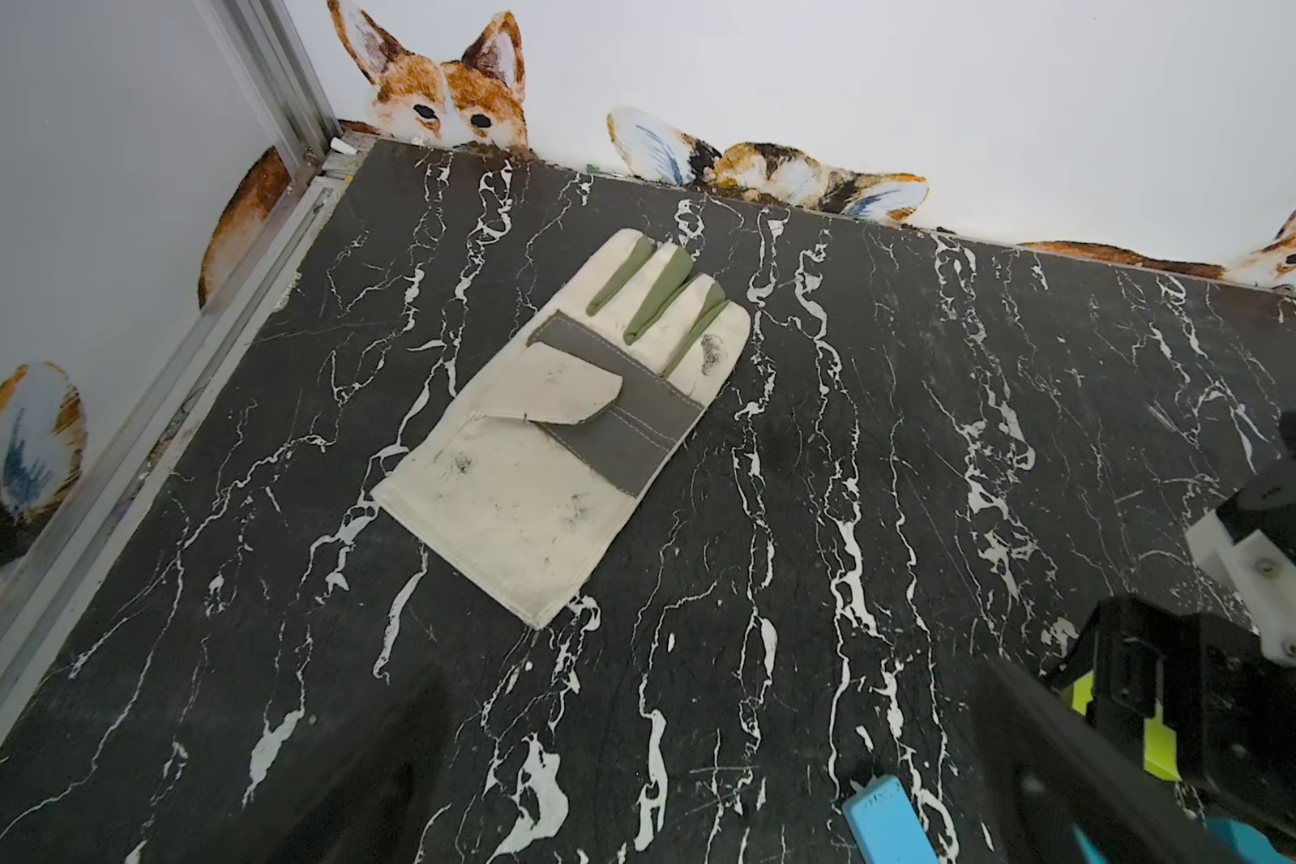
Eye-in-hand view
- how big is the work glove at [521, 485] lengthwise
- About 240 mm.
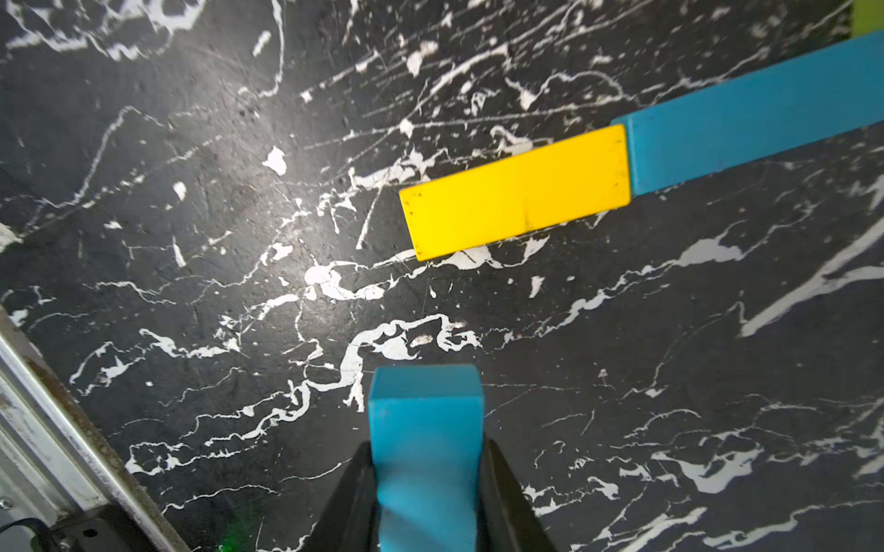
- how big is the yellow block at [566, 181] lengthwise
- About 91 mm.
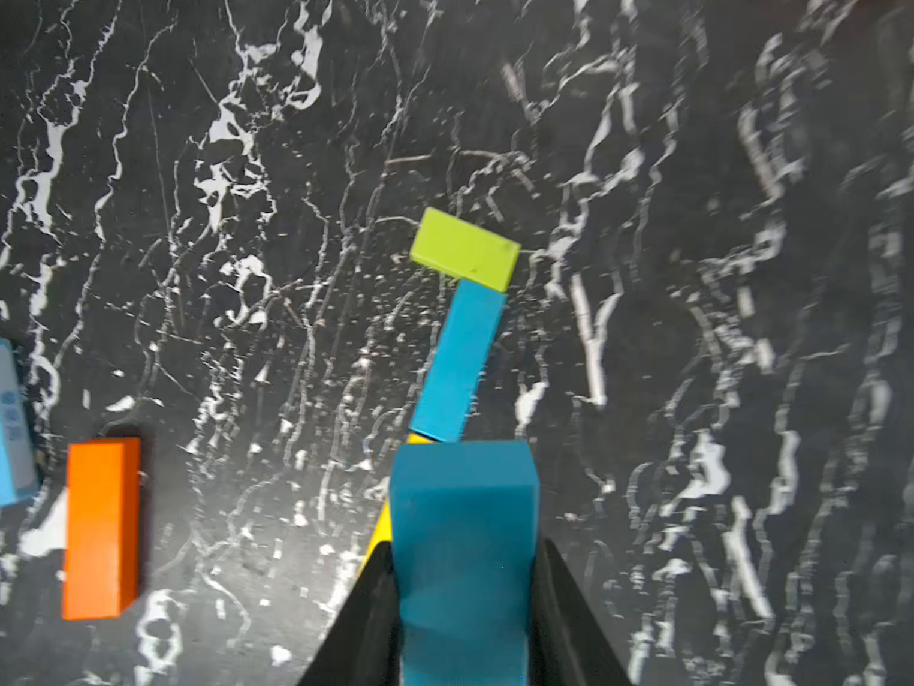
- how big is the lime green block at [454, 247] lengthwise
- About 61 mm.
